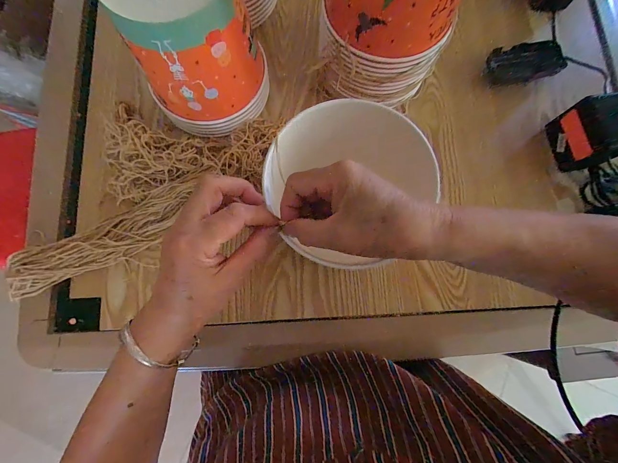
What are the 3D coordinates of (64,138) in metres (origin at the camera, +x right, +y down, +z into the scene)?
(-0.350, -0.133, 0.404)

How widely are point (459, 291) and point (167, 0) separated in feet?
1.501

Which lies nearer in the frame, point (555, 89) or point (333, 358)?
point (333, 358)

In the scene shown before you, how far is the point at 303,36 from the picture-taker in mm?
446

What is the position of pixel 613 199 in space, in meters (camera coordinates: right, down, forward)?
(0.393, -0.041, 0.364)

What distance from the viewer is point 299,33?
0.447 metres

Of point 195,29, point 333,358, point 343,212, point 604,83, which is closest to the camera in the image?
point 343,212

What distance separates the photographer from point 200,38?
27.5 centimetres

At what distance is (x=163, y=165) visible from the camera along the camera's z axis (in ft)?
1.153

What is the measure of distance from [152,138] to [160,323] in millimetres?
269

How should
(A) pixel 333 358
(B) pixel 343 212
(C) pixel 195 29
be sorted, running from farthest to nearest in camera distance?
1. (A) pixel 333 358
2. (C) pixel 195 29
3. (B) pixel 343 212

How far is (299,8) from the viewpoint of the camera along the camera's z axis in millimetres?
455

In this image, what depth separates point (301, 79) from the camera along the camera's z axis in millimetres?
435

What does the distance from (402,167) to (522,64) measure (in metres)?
0.345

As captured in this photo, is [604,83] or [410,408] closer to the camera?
[410,408]

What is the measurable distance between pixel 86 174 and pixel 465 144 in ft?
1.782

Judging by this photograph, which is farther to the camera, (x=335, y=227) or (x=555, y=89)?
(x=555, y=89)

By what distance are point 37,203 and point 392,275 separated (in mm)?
496

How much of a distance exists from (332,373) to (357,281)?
0.386 ft

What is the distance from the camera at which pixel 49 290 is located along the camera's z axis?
362 mm

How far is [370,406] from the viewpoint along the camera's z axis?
304 millimetres

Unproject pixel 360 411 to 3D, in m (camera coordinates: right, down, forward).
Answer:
(0.056, 0.194, 0.305)

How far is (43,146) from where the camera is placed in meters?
0.397
